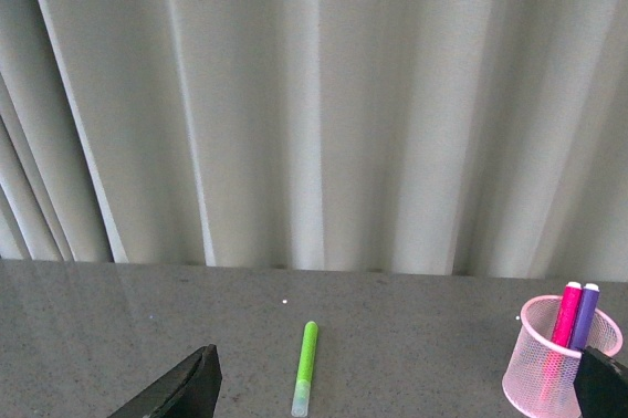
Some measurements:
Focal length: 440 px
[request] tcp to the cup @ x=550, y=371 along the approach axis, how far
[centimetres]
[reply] Around 22 cm forward.
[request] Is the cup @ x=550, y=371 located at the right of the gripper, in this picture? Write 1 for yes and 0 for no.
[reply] 1
